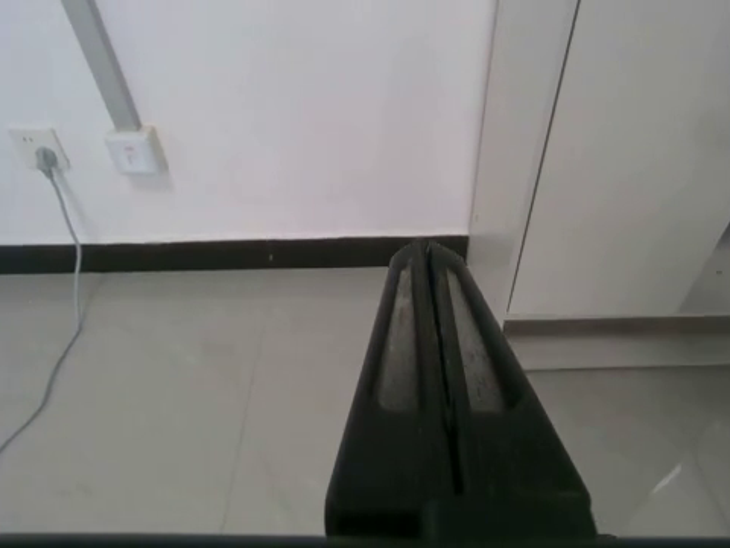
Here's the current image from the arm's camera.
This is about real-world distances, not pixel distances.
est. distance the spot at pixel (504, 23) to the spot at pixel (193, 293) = 61.1 centimeters
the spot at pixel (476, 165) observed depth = 74.6 centimeters
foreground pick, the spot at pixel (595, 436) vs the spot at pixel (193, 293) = The spot at pixel (595, 436)
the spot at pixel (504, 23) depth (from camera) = 56.1 centimeters
